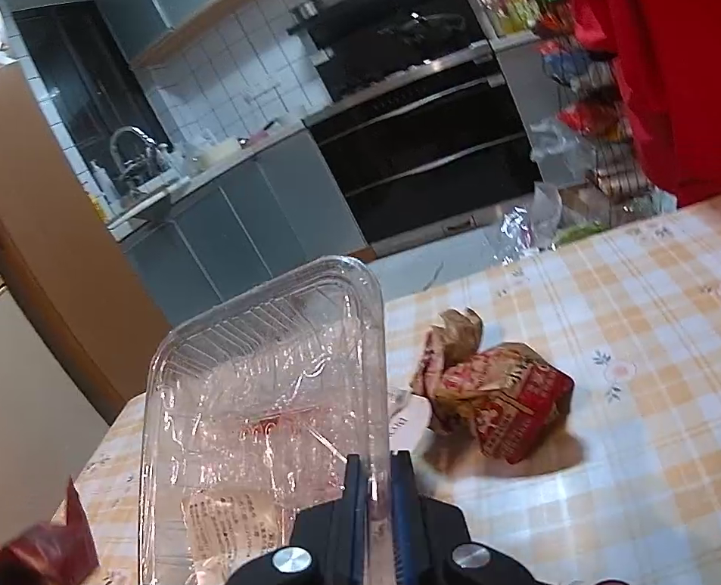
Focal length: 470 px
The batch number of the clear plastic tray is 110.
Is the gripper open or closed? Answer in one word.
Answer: Closed
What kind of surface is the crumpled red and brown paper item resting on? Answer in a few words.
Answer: A table with a checked cloth
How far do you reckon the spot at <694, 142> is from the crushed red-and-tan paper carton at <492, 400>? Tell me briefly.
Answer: Just about 49.9 centimeters.
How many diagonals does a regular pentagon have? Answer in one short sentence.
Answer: A regular pentagon has five diagonals.
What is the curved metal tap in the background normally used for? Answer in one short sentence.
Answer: It is used to supply running water for washing and rinsing.
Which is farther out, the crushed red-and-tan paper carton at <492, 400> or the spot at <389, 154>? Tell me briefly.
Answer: The spot at <389, 154>.
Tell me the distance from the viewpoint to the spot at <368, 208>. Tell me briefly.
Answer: The spot at <368, 208> sits about 221.0 centimeters away.
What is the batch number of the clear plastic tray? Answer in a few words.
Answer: Batch number 110
